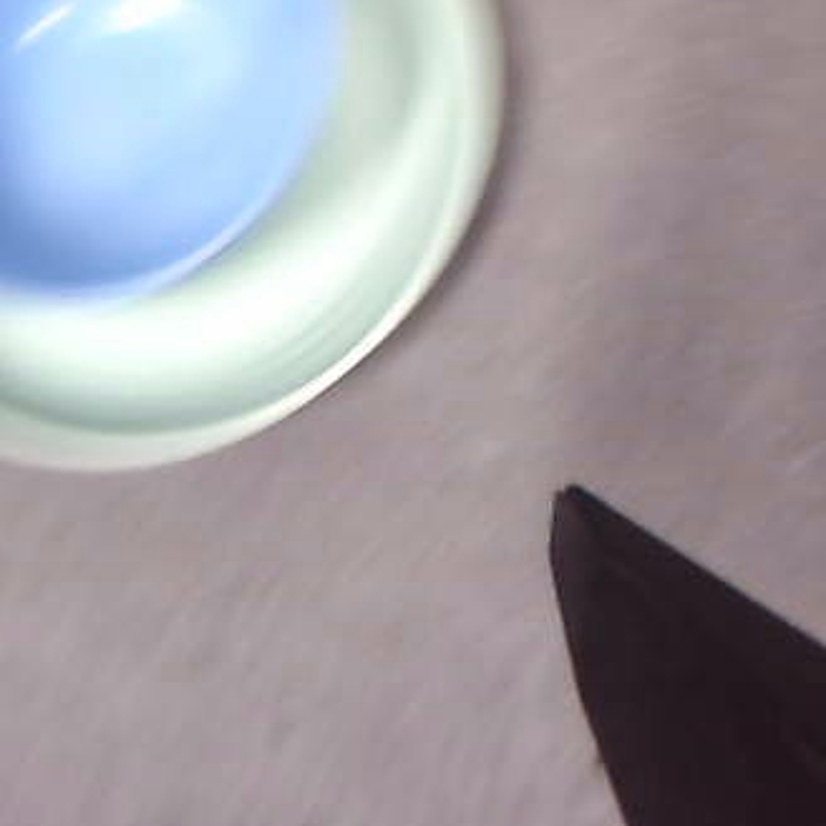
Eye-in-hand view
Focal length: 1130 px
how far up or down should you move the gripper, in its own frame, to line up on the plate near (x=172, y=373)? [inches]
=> 3.2 down
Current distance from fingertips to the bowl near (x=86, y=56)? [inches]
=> 10.7
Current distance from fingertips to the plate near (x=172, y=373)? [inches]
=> 8.3
